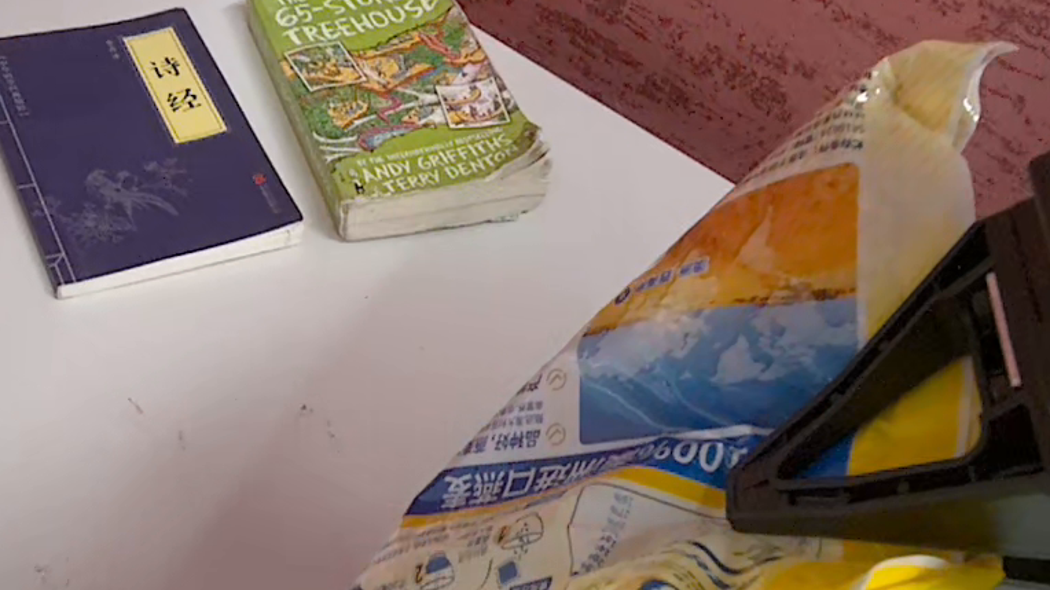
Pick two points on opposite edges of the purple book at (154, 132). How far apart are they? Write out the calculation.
Actual size ≈ 13.0 cm
Endpoints: (16, 185), (237, 101)
Size in pixels = √((237 - 16)² + (185 - 101)²) = 236 px
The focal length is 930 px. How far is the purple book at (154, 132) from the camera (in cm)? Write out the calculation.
Depth = focal length × actual size / size in pixels = 930 × 13.0 / 236 = 51.2 cm
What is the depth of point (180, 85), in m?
0.548
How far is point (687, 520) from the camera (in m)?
0.227
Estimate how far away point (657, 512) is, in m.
0.231
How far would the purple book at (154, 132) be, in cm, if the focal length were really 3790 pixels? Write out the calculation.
Depth = focal length × actual size / size in pixels = 3790 × 13.0 / 236 = 208.8 cm
